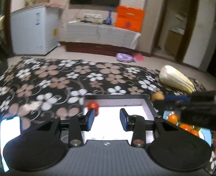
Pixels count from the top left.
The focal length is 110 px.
Q1. What's the distance to the spot at (x=144, y=106) from the camera position? Answer in a sentence.
A1. Measured from the camera, the spot at (x=144, y=106) is 30 cm away.

Q2. What's the distance to the spot at (x=108, y=21) from the camera position? Answer in a sentence.
A2. Measured from the camera, the spot at (x=108, y=21) is 161 cm away.

Q3. What's the distance to the spot at (x=122, y=3) from the camera position? Answer in a sentence.
A3. Measured from the camera, the spot at (x=122, y=3) is 151 cm away.

Q4. What's the distance to the spot at (x=124, y=43) from the camera position? Answer in a sentence.
A4. Measured from the camera, the spot at (x=124, y=43) is 162 cm away.

Q5. What's the distance to the spot at (x=182, y=12) from the camera position? Answer in a sentence.
A5. Measured from the camera, the spot at (x=182, y=12) is 218 cm away.

Q6. What's the distance to the spot at (x=98, y=129) from the camera position? Answer in a sentence.
A6. Measured from the camera, the spot at (x=98, y=129) is 23 cm away.

Q7. How much distance separates the camera from the spot at (x=110, y=25)? Answer in a sentence.
A7. The spot at (x=110, y=25) has a depth from the camera of 163 cm.

